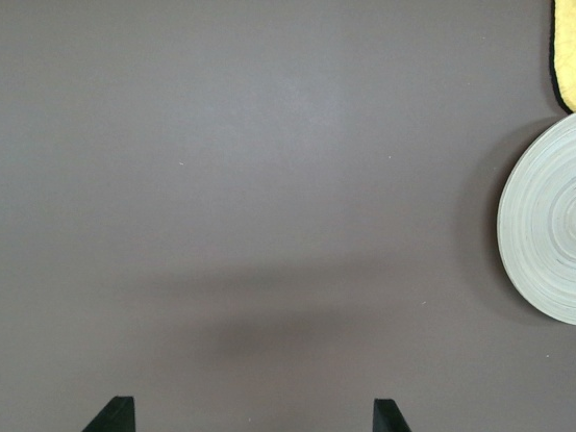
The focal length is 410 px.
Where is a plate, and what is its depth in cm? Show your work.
Pixel: (554, 210)
Opposite edges: (554, 125), (554, 318)
Size in the image = 318 - 125 = 193 px
Physical size ~ 26.1 cm
Depth = focal length * physical size / size in the image = 410 * 26.1 / 193 = 55.4 cm
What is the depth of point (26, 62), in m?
0.52
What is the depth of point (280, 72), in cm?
52.2
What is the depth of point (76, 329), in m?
0.58
